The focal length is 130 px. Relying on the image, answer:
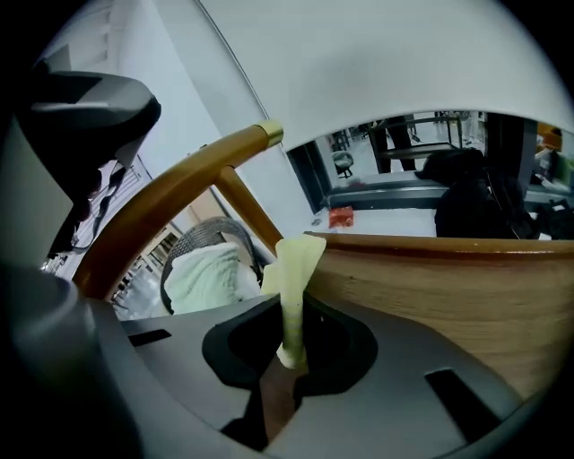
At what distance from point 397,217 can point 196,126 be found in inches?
32.48

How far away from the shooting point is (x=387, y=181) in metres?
0.63

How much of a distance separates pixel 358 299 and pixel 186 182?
143 millimetres

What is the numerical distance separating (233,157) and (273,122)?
0.07 metres

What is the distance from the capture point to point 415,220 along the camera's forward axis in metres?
0.40

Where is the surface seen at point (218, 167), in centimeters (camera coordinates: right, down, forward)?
(-5.2, -4.4, 8.5)

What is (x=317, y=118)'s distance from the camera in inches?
14.16

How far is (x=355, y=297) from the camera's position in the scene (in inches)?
3.67

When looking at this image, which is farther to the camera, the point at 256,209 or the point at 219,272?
the point at 219,272

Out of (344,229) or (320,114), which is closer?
(320,114)

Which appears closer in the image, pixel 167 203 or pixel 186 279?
pixel 167 203

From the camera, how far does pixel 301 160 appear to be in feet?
1.95

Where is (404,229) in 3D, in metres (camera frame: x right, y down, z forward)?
(0.395, 0.004, 0.402)

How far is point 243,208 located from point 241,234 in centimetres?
49.1

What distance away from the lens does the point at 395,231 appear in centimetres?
41.8

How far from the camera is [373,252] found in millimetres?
108

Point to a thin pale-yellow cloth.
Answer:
(296,260)

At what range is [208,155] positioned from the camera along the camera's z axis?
0.261 feet
